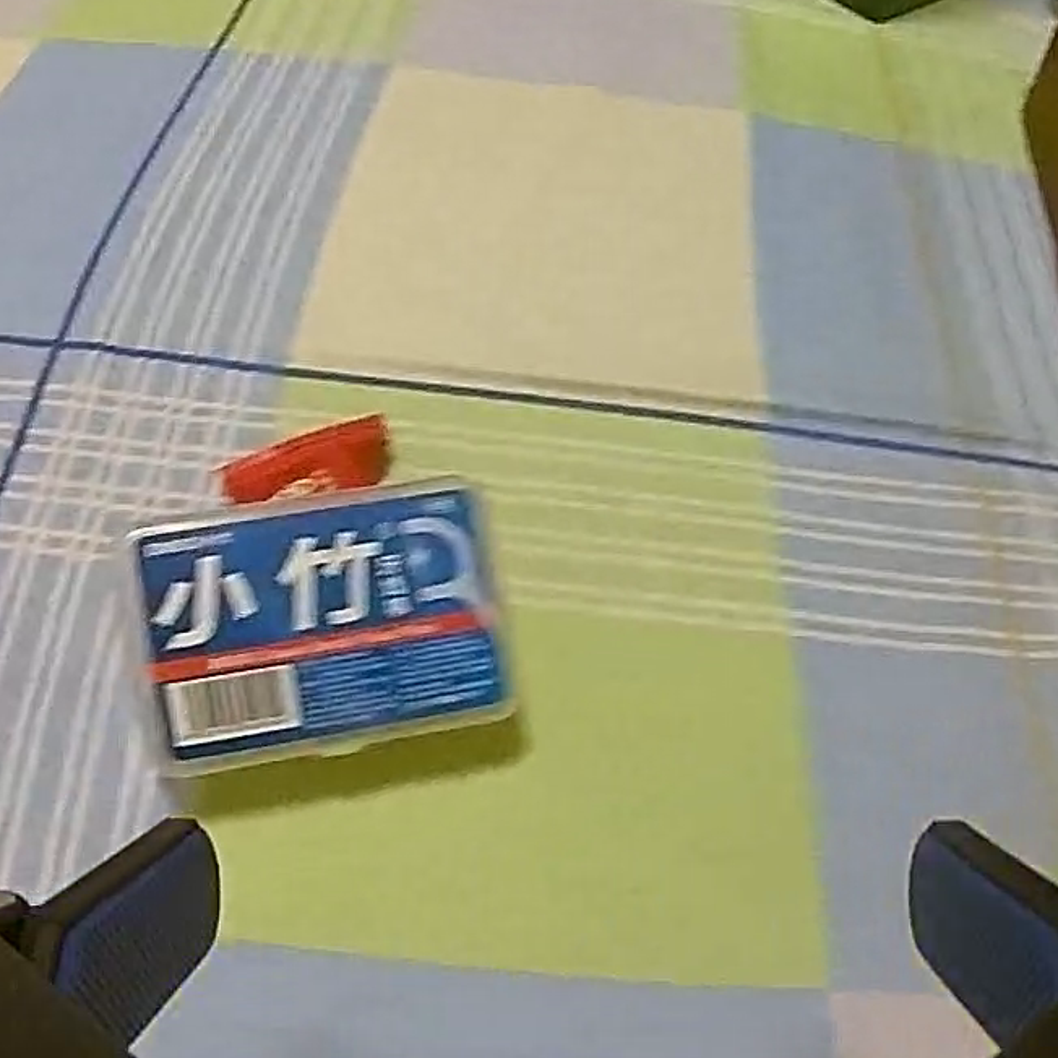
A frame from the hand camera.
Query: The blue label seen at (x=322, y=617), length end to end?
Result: 0.077 m.
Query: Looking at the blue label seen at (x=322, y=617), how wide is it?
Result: 0.053 m.
